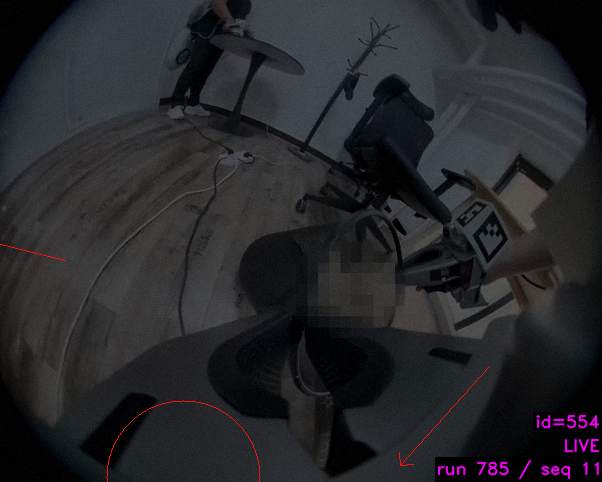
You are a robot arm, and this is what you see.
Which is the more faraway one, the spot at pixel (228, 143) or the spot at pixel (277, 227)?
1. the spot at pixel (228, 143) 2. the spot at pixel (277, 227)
1.

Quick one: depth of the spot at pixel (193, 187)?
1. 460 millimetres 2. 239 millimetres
1.

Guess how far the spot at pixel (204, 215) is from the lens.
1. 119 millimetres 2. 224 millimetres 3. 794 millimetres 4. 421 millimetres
4.

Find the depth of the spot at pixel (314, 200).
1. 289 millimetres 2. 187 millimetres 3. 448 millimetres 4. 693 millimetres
4.

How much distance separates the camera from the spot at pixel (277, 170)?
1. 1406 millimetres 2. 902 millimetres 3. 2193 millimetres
2.

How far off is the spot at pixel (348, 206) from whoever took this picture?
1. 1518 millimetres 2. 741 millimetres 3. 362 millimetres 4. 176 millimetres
2.

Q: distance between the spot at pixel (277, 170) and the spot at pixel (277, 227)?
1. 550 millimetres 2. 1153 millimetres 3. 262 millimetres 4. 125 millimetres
1.

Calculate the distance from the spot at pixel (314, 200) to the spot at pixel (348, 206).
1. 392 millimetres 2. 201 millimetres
2.

